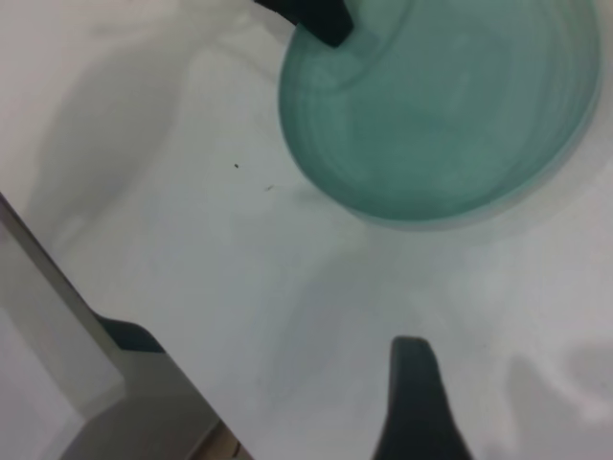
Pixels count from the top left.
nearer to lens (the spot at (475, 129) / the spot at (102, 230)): the spot at (475, 129)
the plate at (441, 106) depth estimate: 36.4 centimetres
